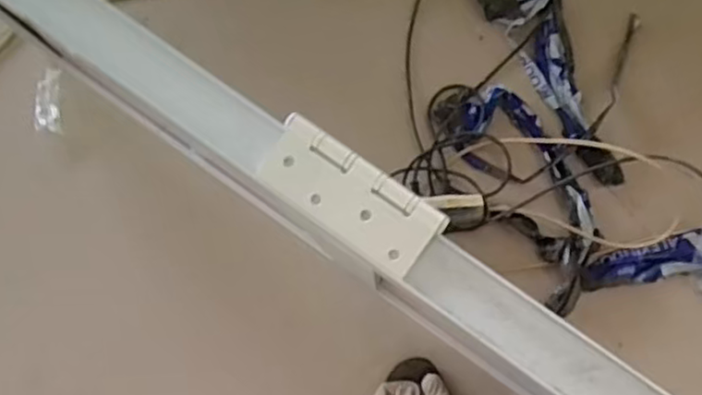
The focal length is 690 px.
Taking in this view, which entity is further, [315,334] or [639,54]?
[315,334]

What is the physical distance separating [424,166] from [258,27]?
630 mm

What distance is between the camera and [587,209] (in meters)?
1.134

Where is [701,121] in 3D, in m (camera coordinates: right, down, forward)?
(0.601, -0.131, 1.181)

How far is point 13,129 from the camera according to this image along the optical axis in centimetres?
120.0

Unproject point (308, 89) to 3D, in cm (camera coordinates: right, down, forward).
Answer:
(-10.4, -26.1, 167.1)

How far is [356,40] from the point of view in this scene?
170.4cm

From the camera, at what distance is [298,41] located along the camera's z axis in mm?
1649

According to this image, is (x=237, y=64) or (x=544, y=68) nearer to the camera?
(x=544, y=68)

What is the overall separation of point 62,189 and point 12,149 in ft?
0.346

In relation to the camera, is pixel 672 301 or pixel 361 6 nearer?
pixel 672 301

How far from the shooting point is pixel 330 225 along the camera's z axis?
384mm

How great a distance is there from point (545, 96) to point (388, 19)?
2.067 ft

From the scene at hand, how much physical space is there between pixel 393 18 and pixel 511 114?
2.072ft

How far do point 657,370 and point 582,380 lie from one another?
33.79 inches

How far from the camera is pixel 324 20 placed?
5.483 ft

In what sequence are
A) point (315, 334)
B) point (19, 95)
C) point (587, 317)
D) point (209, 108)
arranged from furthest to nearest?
point (315, 334) → point (19, 95) → point (587, 317) → point (209, 108)

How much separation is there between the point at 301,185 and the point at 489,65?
0.903 metres

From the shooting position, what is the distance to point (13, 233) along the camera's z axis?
3.900 feet

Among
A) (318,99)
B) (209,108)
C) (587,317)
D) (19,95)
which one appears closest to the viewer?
(209,108)

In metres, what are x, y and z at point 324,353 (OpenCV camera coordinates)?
(-0.055, 0.326, 1.434)

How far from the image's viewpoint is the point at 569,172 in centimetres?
116.2

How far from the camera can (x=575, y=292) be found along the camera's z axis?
3.658 ft
